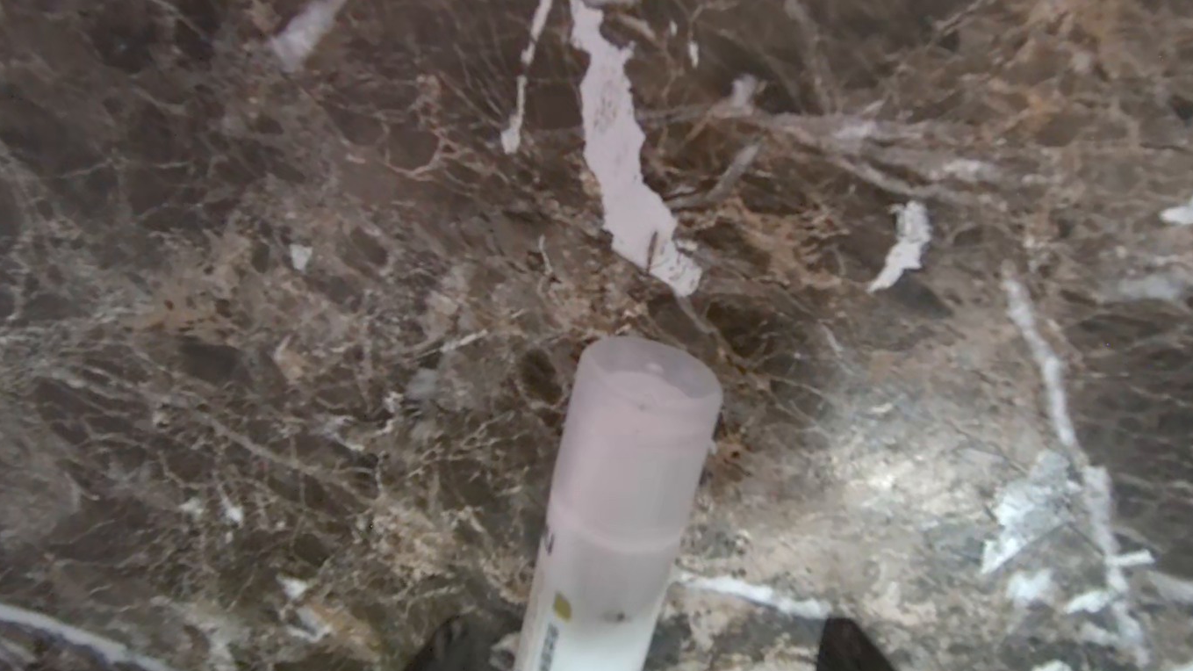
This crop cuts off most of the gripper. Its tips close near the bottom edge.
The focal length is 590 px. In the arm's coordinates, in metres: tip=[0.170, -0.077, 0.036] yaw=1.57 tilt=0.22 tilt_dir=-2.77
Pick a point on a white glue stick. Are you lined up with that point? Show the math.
White glue stick: at (644, 393)
Spot straight below the gripper: (642, 611)
Error right in the image ≈ 0.000 m
Error up in the image ≈ 0.037 m
Image right, in the arm's axes = (cos(yaw), sin(yaw)) = (cos(1.57), sin(1.57)) = (0.001, 1.000)
Image up, in the arm's axes = (-sin(yaw), cos(yaw)) = (-1.000, 0.001)
Move = error right * image right + error up * image up = 0.000 * (0.001, 1.000) + 0.037 * (-1.000, 0.001) = (-0.037, 0.000) m
Goal = tip + move = (0.170, -0.077) + (-0.037, 0.000) = (0.133, -0.077) m
Distance to move = sqrt((-0.037)^2 + 0.000^2) = 0.037 m
Lined up (within 0.02 m)? 0.037 >= 0.02, so no
